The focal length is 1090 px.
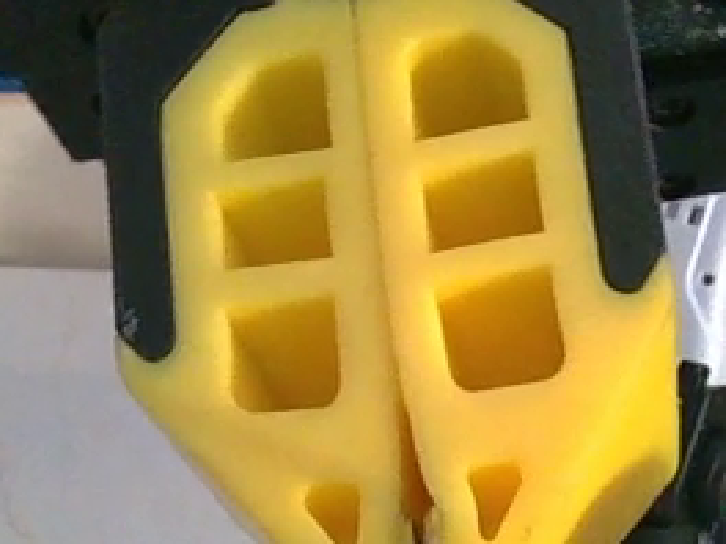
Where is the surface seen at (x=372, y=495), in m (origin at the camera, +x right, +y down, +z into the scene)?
(0.001, 0.019, 0.091)

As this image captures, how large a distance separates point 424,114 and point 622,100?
0.019m

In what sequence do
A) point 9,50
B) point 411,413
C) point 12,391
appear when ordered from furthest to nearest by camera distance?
point 12,391
point 9,50
point 411,413

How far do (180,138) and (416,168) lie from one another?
0.024 meters

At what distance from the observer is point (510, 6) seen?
10.2 centimetres

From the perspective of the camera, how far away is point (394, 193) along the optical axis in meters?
0.098

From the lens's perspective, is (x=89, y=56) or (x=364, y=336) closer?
(x=364, y=336)

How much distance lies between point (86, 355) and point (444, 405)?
66.9 cm

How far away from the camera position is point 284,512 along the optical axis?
0.303ft

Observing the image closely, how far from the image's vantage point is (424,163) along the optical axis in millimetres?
98

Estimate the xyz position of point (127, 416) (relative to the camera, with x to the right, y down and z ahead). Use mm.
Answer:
(-144, 90, 674)

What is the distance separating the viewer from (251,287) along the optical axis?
0.324ft

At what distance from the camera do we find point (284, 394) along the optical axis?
10.4 centimetres

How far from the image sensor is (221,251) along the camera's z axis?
0.101 meters

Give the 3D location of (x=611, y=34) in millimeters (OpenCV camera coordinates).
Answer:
(23, -22, 99)

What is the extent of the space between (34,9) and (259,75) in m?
0.039

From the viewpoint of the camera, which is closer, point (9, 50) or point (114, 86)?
point (114, 86)

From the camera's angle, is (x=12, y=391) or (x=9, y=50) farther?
(x=12, y=391)

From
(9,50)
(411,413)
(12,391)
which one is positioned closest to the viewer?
(411,413)

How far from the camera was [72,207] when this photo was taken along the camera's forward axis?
0.836 m

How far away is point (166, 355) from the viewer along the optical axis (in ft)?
0.323
